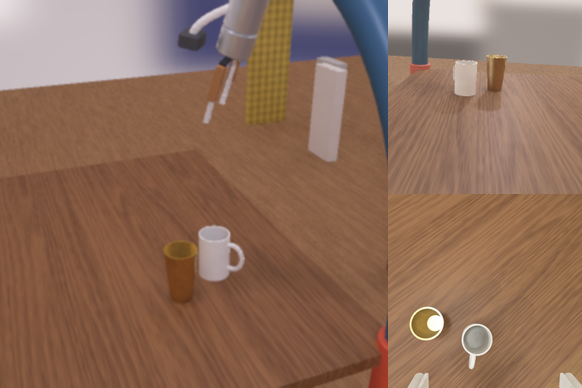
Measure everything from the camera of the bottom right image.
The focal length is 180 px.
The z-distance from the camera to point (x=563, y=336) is 19.7 inches.
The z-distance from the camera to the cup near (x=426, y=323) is 17.8 inches.
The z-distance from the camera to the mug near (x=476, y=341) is 18.3 inches.
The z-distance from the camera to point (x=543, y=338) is 19.4 inches.
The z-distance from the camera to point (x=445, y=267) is 19.5 inches.
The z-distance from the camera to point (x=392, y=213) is 19.9 inches.
